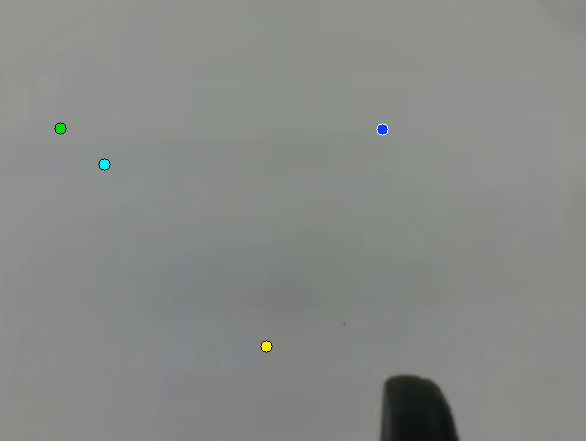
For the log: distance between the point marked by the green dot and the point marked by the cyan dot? 40 millimetres
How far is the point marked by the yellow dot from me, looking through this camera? 484 millimetres
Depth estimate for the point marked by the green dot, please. 549 millimetres
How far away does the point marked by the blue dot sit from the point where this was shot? 550 millimetres
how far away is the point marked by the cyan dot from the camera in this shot 536 millimetres
